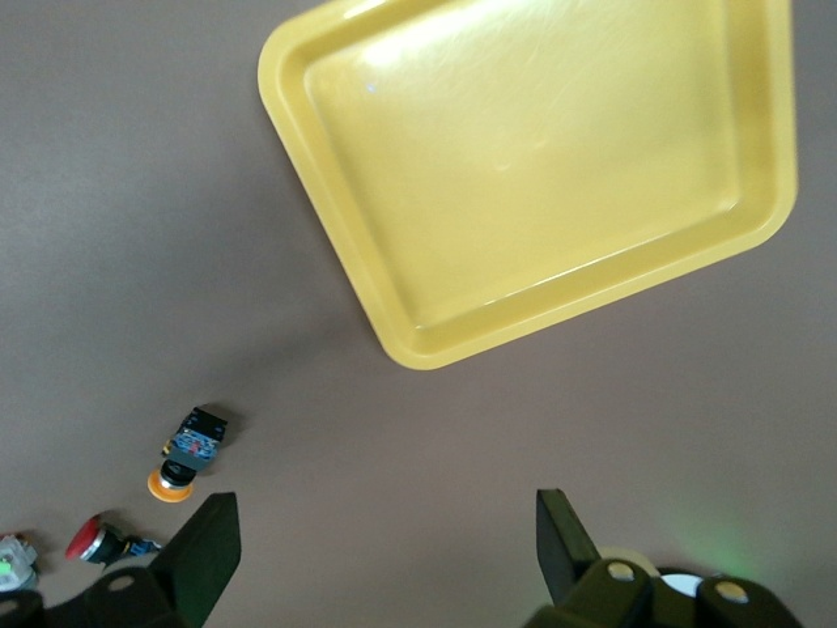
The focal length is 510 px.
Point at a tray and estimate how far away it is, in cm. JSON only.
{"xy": [549, 169], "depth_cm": 37.9}
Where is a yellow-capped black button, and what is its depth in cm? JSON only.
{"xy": [191, 455], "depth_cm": 43.1}
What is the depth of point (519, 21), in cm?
33.5
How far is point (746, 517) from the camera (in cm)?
56.0
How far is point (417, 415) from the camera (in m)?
0.47
